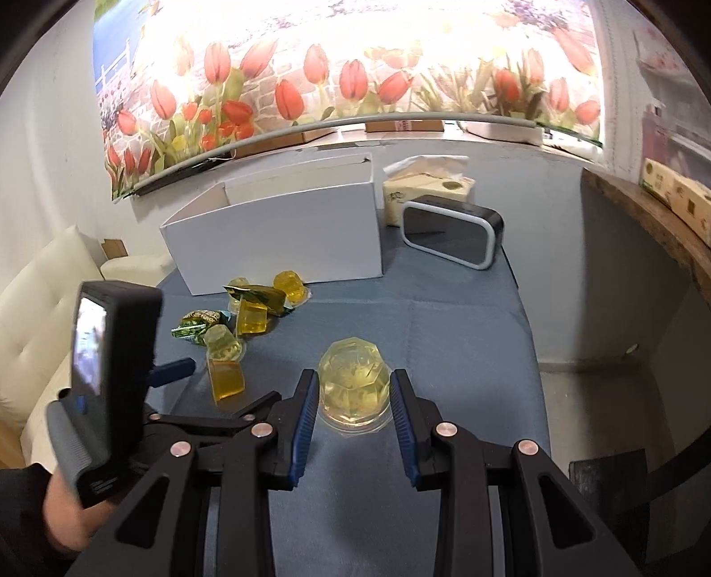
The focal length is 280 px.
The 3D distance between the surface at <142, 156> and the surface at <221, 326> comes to 743 millimeters.
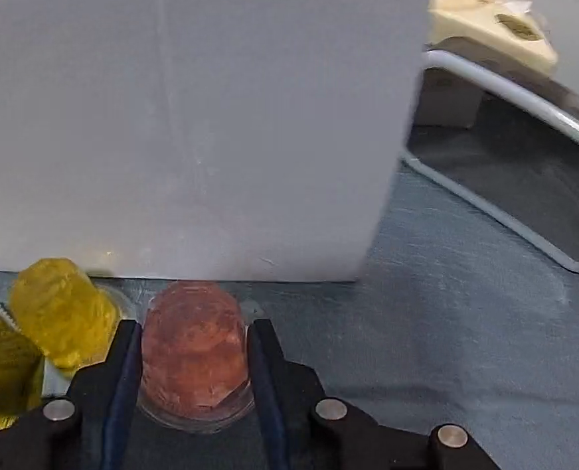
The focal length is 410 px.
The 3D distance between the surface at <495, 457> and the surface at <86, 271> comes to 176 millimeters.
